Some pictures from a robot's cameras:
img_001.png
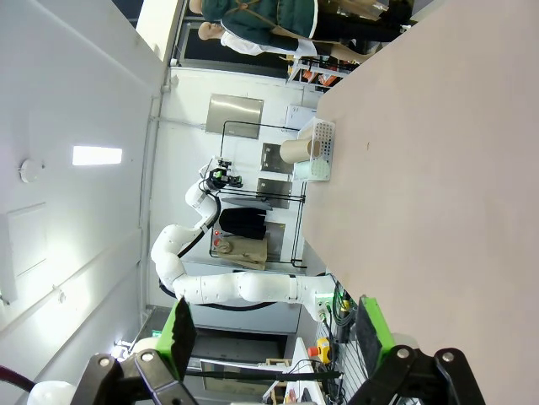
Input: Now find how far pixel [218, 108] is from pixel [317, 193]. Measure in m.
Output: about 3.33 m
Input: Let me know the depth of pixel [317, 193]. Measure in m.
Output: about 1.12 m
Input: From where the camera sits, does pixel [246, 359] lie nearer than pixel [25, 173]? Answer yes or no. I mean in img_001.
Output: no
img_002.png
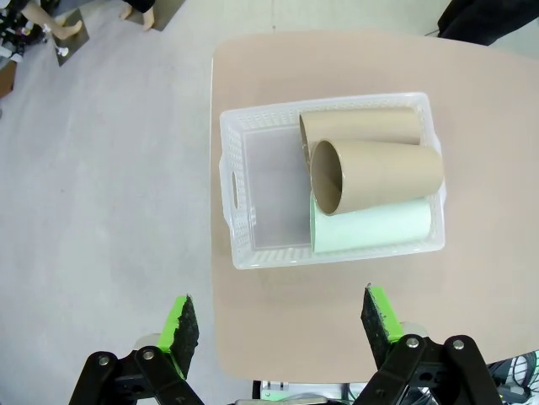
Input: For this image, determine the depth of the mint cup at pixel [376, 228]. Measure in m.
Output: about 0.36 m
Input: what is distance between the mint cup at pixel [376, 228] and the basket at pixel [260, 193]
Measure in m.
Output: about 0.18 m
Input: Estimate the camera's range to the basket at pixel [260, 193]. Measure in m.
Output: about 0.46 m
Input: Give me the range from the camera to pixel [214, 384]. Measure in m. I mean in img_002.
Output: about 1.36 m
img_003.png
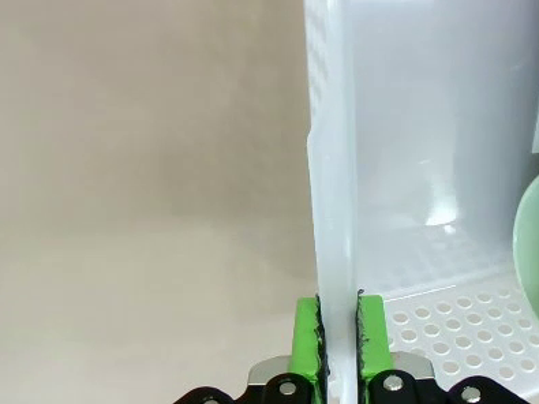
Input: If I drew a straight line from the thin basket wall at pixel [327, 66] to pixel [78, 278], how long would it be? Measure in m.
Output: about 0.18 m
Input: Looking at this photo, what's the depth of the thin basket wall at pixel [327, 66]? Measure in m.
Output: about 0.11 m
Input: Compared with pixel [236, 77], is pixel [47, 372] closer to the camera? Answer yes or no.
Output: no
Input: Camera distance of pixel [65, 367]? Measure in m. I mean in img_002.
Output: about 1.49 m
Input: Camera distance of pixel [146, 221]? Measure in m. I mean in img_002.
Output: about 1.37 m
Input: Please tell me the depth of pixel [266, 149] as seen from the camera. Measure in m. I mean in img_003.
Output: about 0.21 m
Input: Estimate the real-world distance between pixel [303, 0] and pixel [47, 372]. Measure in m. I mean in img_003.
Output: about 0.25 m
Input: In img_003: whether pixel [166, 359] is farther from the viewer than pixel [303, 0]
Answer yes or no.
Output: yes
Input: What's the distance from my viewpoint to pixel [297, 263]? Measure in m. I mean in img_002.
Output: about 0.39 m
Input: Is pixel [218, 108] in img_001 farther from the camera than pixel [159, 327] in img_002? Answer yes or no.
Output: yes
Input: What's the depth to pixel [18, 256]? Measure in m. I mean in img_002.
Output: about 1.51 m
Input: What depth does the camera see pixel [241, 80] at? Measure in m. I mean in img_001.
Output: about 3.98 m
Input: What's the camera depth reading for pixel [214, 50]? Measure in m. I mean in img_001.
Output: about 3.92 m
